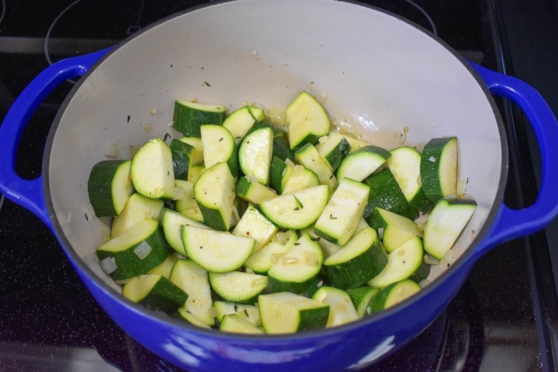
depth from camera for the zucchini piece @ (x=216, y=249)
Report lengths in cm.

48.5 cm

Can you estimate how long the zucchini piece @ (x=216, y=249) is? Report lengths in cm.

4.1 cm

